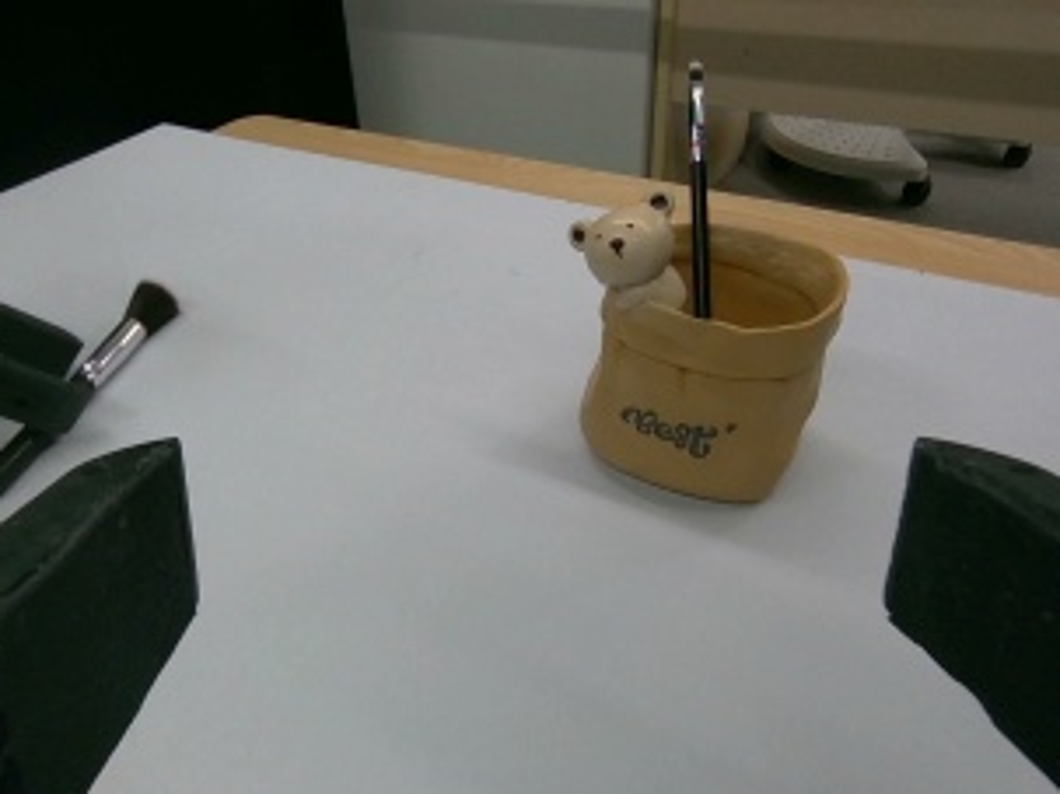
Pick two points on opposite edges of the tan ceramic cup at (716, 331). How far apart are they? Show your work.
Real span ≈ 9.7 cm
Opposite edges: (676, 491), (741, 233)
Span in the image = sqrt((741 - 676)^2 + (491 - 233)^2) = 266 px
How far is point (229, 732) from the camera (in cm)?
22.1
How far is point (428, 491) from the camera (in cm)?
29.1
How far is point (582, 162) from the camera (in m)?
1.603
